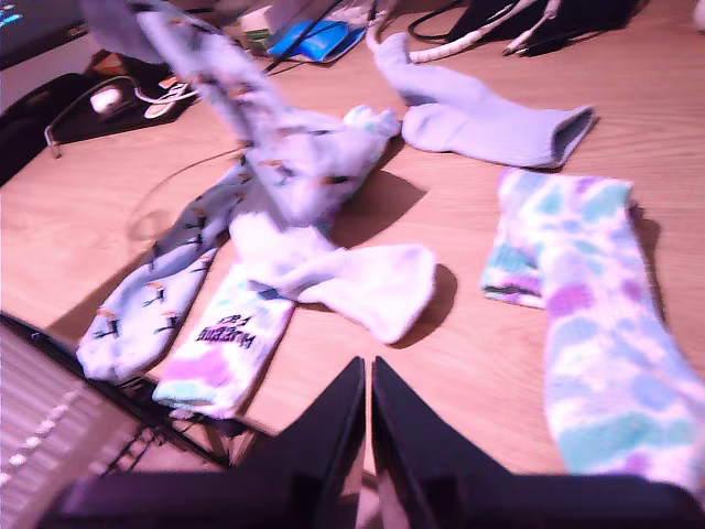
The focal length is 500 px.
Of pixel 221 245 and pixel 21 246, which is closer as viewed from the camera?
pixel 221 245

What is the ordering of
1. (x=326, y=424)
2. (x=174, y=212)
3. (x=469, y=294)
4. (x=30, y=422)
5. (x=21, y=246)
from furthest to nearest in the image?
(x=30, y=422)
(x=21, y=246)
(x=174, y=212)
(x=469, y=294)
(x=326, y=424)

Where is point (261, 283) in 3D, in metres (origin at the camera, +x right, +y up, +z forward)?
(-0.068, -0.011, 0.343)

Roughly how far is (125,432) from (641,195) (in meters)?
1.438

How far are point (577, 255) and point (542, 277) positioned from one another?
0.020 metres

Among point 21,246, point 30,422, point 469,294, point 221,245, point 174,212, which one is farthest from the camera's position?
point 30,422

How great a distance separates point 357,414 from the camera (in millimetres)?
106

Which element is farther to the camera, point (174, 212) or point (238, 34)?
point (238, 34)

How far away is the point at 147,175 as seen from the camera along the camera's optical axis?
0.606 metres

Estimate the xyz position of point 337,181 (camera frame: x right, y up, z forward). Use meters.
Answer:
(-0.016, 0.061, 0.352)

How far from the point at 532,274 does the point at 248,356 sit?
7.27 inches

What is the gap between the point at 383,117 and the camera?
17.27 inches

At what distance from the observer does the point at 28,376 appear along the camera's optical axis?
1.152 metres

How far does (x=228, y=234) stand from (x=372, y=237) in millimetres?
150

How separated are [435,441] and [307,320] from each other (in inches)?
10.42

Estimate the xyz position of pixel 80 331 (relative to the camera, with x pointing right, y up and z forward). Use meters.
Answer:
(-0.244, -0.056, 0.438)

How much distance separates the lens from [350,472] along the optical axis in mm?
99

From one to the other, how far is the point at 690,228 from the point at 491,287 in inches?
4.55

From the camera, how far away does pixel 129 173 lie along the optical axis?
628 millimetres

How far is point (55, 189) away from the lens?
682 mm

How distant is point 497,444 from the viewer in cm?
24.5

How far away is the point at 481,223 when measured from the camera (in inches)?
13.76

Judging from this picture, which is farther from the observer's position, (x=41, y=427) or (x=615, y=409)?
(x=41, y=427)
